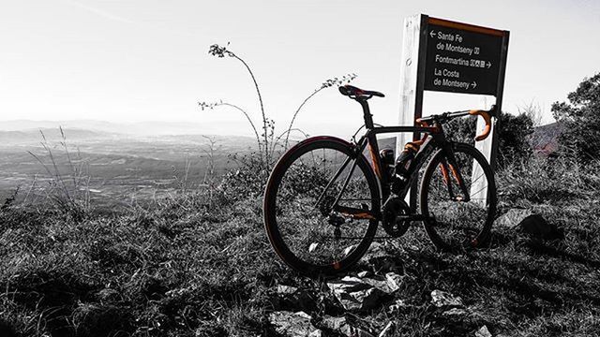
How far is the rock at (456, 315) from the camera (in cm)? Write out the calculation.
Opposite edges: (442, 312), (468, 314)
Actual size ≈ 18.4 cm
Size in the image = √((468 - 442)² + (314 - 312)²) = 26 px
Focal length ≈ 400 px
Distance from the camera = focal length · actual size / size in the image = 400 · 18.4 / 26 = 283.1 cm
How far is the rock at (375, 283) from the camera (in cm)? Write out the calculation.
Opposite edges: (356, 279), (393, 279)
Actual size ≈ 28.4 cm
Size in the image = 393 - 356 = 37 px
Distance from the camera = focal length · actual size / size in the image = 400 · 28.4 / 37 = 307.0 cm
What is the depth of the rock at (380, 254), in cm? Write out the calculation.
Opposite edges: (361, 259), (398, 259)
Actual size ≈ 30.5 cm
Size in the image = 398 - 361 = 37 px
Distance from the camera = focal length · actual size / size in the image = 400 · 30.5 / 37 = 329.7 cm
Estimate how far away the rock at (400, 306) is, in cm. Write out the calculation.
Opposite edges: (388, 306), (411, 306)
Actual size ≈ 15.7 cm
Size in the image = 411 - 388 = 23 px
Distance from the camera = focal length · actual size / size in the image = 400 · 15.7 / 23 = 273.0 cm
